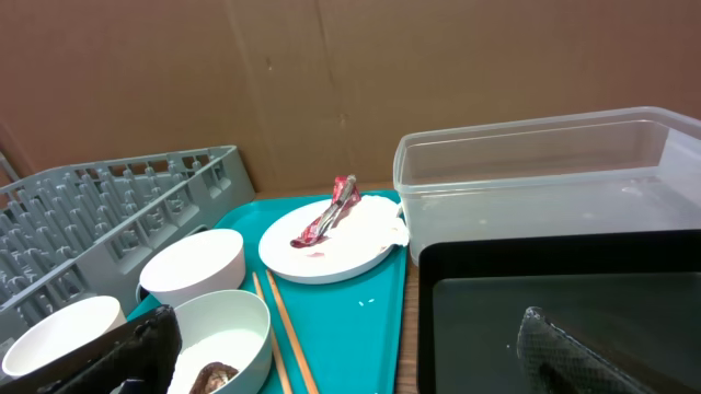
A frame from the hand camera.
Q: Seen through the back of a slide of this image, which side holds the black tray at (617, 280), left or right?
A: left
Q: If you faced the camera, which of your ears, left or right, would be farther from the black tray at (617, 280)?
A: right
